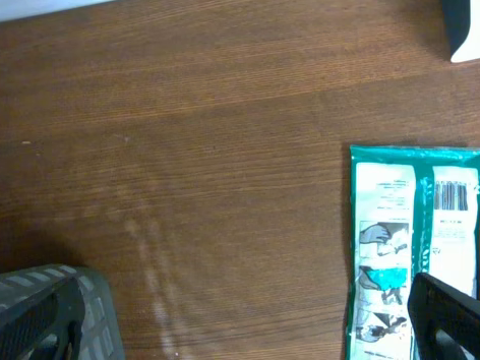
1. Which border of the frame, right or left, lies nearest the barcode?
right
2. Suppose the green packet near (414, 252) was the goal and the gripper had been traveling to the left as the camera sees it. Has it stopped short or overshot?
overshot
3. Would a small move of the gripper to the camera's left take it farther from the barcode?
yes
4. From the wrist camera's view, which side of the green packet near (414, 252) faces away from the gripper: right or left?
right
